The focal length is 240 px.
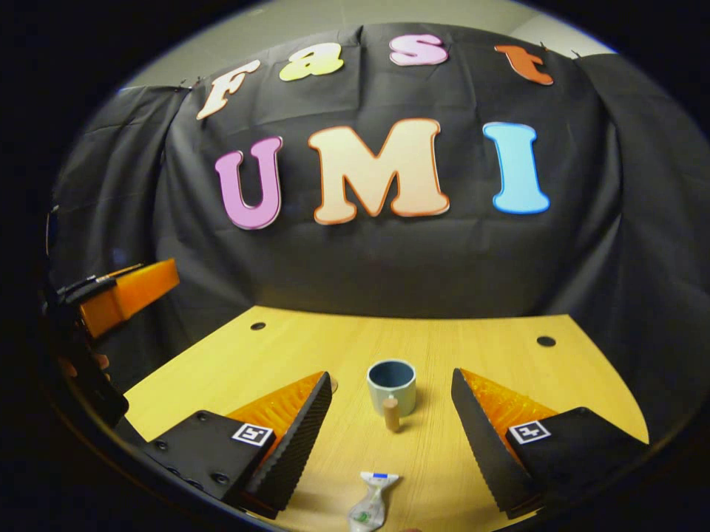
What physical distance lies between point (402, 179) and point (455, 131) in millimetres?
212

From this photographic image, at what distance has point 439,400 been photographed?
0.348 m

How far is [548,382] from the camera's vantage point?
295 millimetres

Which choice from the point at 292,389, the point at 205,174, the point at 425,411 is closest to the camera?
the point at 292,389

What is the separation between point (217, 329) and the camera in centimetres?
76.2

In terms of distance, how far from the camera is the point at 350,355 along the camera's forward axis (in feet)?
1.743

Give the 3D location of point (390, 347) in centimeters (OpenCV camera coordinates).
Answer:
(8.3, 22.6, 54.5)

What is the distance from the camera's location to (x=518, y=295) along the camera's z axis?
0.565 meters

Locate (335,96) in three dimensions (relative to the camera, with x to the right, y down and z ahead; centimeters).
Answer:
(-8.5, -55.7, 52.4)

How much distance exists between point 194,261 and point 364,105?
2.448 ft

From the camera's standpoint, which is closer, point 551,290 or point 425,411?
point 425,411

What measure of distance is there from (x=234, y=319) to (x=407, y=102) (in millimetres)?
955

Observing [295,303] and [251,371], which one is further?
[295,303]

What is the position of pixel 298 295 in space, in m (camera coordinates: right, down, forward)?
(-0.189, 0.107, 0.767)

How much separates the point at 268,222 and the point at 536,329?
0.838 metres

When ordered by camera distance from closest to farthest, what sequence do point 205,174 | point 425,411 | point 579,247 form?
point 425,411 → point 579,247 → point 205,174

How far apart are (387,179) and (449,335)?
0.487 m

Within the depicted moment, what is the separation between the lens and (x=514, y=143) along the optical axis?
1.451 feet

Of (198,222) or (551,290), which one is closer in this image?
(551,290)

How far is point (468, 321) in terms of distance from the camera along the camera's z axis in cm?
60.8

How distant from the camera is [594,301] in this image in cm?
45.0

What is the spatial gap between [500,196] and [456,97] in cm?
34.8

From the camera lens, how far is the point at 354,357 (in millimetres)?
517
